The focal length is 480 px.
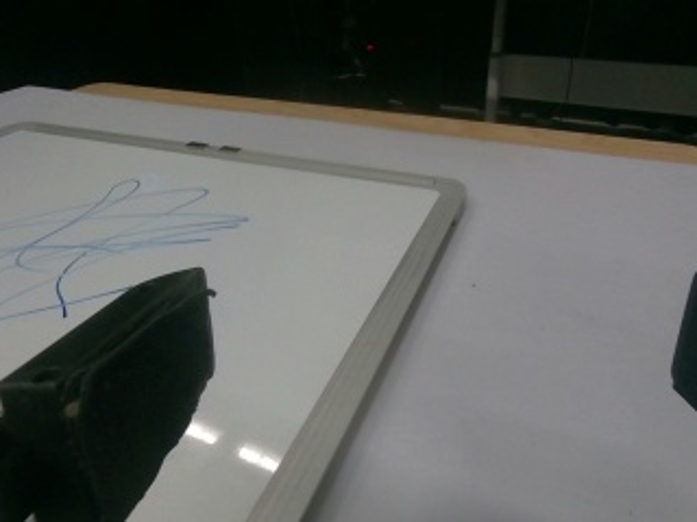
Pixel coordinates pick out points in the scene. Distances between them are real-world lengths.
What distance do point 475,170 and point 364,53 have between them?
166.7cm

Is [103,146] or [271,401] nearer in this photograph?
[271,401]

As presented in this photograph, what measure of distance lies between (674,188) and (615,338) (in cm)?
17.8

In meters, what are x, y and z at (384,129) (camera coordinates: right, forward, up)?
(0.035, 0.447, 0.125)

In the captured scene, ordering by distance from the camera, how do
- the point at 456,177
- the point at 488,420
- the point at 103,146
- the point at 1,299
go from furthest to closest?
1. the point at 103,146
2. the point at 456,177
3. the point at 1,299
4. the point at 488,420

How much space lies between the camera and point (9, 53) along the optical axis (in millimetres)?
995

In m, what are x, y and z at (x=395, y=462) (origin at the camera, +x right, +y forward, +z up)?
(0.018, 0.175, -0.075)

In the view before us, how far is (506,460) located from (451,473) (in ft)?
0.069

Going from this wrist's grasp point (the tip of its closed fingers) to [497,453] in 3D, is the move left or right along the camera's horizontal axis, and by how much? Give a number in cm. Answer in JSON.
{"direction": "right", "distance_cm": 3.6}

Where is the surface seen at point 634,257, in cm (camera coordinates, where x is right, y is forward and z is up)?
(16.6, 25.9, 0.2)

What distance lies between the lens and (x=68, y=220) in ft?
1.089

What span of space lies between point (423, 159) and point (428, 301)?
174 mm

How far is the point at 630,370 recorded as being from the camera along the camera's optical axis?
0.642ft

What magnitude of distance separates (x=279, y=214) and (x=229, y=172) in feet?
0.268

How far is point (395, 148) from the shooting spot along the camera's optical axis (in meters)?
0.406

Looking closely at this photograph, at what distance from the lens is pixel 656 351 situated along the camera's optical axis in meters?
0.203

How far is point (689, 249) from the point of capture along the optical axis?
261 mm

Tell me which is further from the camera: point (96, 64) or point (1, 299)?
point (96, 64)

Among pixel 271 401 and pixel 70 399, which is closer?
pixel 70 399

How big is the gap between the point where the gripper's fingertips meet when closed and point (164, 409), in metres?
0.062

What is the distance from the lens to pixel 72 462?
0.059 meters

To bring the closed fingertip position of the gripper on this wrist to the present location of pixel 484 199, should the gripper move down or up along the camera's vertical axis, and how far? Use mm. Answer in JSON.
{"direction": "up", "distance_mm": 50}

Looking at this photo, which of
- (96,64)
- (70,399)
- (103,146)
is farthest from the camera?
(96,64)

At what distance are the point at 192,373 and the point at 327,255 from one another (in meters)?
0.196

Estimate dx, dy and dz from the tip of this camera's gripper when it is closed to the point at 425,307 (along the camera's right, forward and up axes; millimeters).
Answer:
(21, 130, -18)

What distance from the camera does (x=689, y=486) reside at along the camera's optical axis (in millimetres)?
154

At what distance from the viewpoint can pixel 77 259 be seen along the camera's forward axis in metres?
0.292
